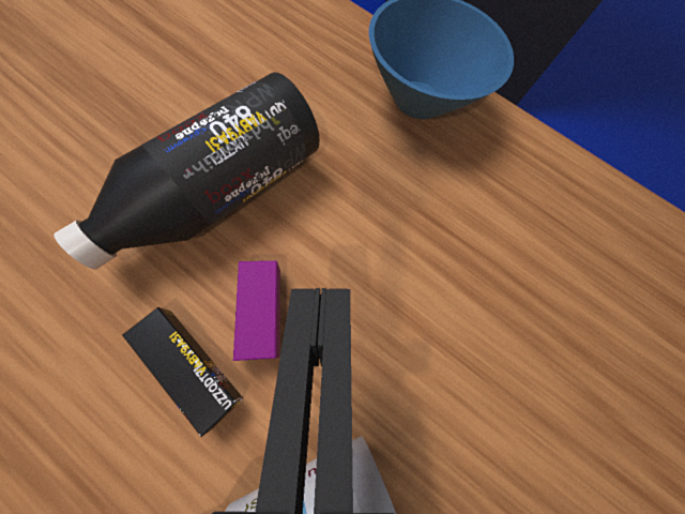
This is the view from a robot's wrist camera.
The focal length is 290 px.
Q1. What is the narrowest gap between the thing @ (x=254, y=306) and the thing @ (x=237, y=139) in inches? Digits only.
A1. 1.4

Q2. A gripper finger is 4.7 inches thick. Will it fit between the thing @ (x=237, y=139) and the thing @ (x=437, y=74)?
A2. no

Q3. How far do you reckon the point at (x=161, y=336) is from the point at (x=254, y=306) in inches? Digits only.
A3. 2.4

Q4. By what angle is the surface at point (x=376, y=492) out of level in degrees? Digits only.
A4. 23

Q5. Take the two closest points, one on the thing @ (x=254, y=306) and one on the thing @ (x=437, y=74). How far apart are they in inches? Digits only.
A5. 6.6

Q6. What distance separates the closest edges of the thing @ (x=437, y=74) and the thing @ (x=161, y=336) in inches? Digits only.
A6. 9.4

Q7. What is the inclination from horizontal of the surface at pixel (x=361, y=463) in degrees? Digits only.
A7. 53

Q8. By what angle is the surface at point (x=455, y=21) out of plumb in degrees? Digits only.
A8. 30

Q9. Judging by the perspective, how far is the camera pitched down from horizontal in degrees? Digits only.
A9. 70

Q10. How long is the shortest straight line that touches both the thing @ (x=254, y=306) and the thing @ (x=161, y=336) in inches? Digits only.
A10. 0.5

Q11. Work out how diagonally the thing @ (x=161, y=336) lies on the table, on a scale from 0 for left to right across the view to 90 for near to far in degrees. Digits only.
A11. 45

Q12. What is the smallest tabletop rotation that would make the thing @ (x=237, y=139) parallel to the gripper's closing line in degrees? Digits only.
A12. 44

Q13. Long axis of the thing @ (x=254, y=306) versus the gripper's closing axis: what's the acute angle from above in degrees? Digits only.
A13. 86

